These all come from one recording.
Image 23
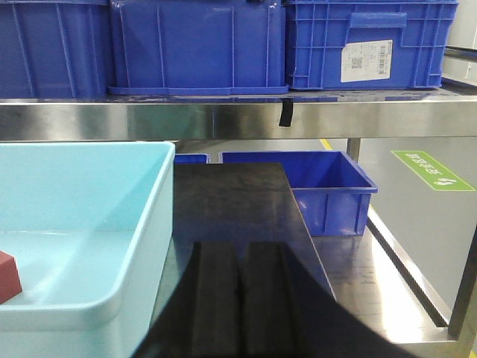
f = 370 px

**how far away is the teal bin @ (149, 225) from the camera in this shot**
255 mm

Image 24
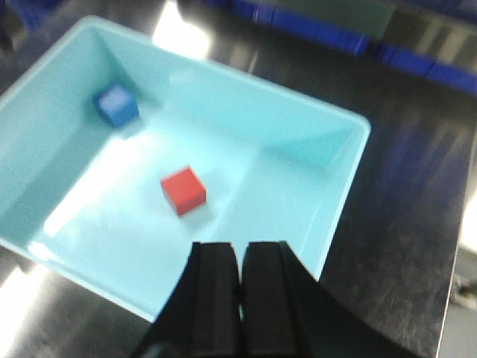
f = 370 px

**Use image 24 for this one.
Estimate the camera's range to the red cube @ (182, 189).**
377 mm

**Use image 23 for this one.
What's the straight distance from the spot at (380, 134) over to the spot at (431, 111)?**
82 mm

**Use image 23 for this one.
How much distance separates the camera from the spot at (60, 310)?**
172 mm

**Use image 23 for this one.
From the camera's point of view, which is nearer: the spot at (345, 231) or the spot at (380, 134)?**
The spot at (380, 134)

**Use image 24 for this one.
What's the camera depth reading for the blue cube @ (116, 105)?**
430 mm

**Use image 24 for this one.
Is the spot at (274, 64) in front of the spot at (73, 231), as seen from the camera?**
No

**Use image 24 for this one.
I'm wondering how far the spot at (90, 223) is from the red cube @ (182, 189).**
105 mm

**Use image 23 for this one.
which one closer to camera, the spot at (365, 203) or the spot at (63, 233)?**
The spot at (63, 233)

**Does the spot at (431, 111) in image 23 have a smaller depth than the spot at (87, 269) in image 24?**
No

